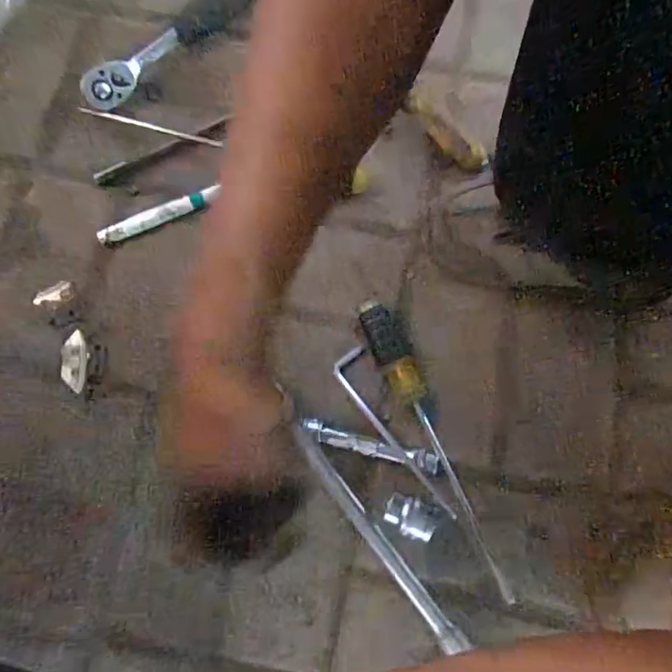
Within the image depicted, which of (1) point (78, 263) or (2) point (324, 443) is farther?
(1) point (78, 263)

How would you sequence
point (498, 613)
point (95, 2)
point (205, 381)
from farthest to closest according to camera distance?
1. point (95, 2)
2. point (205, 381)
3. point (498, 613)

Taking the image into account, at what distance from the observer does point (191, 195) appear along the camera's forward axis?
553 millimetres

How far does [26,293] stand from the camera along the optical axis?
536mm

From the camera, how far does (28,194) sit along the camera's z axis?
1.832 ft

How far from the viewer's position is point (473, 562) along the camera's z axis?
460 millimetres

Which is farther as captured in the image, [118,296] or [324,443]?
[118,296]

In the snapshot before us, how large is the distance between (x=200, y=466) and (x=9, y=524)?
0.586 ft

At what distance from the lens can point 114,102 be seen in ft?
1.897

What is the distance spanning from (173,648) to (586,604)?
13.86 inches

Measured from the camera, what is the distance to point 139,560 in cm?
47.8

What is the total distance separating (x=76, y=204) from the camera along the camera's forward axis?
562mm

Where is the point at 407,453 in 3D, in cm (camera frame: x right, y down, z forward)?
(6.6, 10.8, 48.0)

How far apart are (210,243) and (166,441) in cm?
20.9

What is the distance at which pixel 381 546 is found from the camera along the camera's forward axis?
1.503ft

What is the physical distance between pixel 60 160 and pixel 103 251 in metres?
0.117

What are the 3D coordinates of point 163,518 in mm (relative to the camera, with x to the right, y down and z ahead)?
(-161, 170, 488)

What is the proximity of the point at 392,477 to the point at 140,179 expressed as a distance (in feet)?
1.340

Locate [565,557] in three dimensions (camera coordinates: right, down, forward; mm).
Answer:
(197, 191, 450)

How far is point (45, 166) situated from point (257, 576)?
0.480 meters

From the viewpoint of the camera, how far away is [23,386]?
0.507 meters

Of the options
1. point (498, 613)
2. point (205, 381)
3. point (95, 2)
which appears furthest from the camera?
point (95, 2)

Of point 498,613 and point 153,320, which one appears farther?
point 153,320
